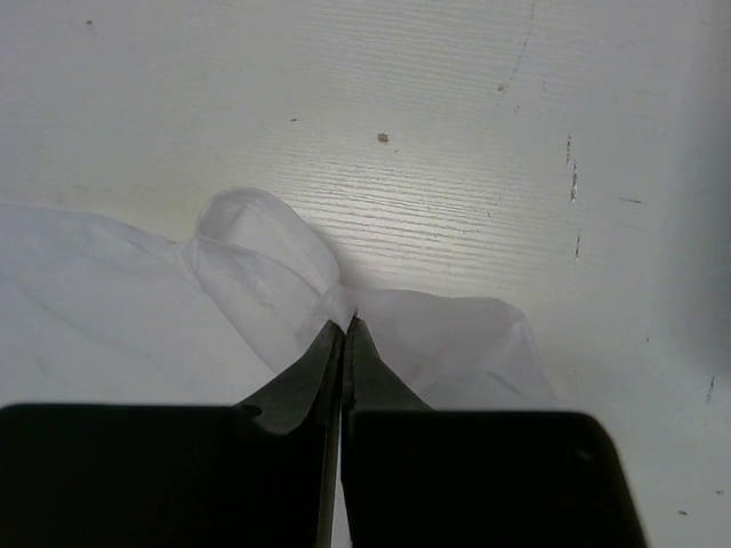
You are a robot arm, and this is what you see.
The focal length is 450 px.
In this image, is the point at x=202, y=316 over 0.6 metres away from the camera? (Y/N)
N

From the camera's viewpoint, is the point at x=688, y=209 closer in than the point at x=326, y=524? (Y/N)
N

need distance the point at x=243, y=262 to the point at x=202, y=316
In m, please. A rough figure will do. Tell me briefly.
Best guess: 0.05 metres.

Give me the range from the camera to the point at x=497, y=394. In m, please. A rough figure will do. Tell me briefly.
0.25 metres, roughly.

Find the distance between the point at x=388, y=29 and the point at x=497, y=394. In m, please. A rough figure will do. Tell me briefly.
Around 0.22 metres, point to point.

